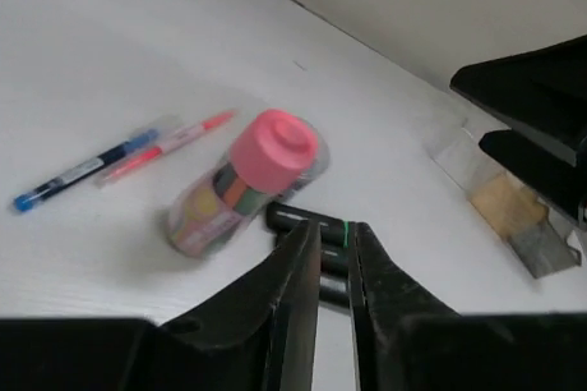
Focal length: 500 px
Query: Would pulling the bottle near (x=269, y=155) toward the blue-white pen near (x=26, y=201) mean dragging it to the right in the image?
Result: No
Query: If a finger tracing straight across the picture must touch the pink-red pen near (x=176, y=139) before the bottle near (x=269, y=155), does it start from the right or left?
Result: Left
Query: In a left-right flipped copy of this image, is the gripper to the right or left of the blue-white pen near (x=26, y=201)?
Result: Left
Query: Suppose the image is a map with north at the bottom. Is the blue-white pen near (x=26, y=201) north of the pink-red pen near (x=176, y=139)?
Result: Yes
